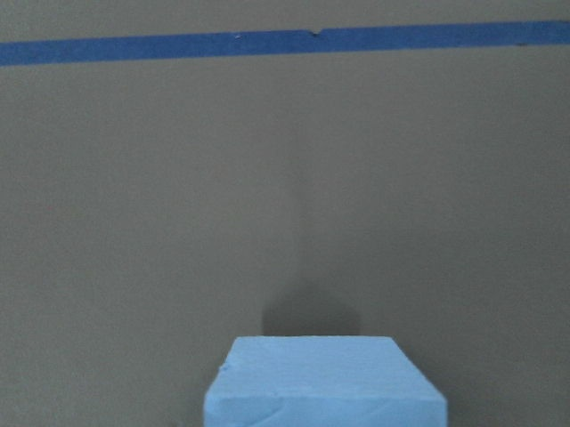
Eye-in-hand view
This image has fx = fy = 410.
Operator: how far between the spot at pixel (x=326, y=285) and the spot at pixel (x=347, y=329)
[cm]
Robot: About 2.1cm.
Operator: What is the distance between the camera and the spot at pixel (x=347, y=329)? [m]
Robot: The camera is 0.176m from the spot at pixel (x=347, y=329).
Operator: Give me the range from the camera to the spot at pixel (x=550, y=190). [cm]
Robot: The depth is 17.4cm.
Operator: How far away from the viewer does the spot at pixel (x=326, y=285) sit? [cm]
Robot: Estimated at 17.5cm.
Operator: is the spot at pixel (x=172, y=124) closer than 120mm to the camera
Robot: no
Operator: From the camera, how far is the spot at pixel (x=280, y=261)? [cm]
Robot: That's 17.5cm.
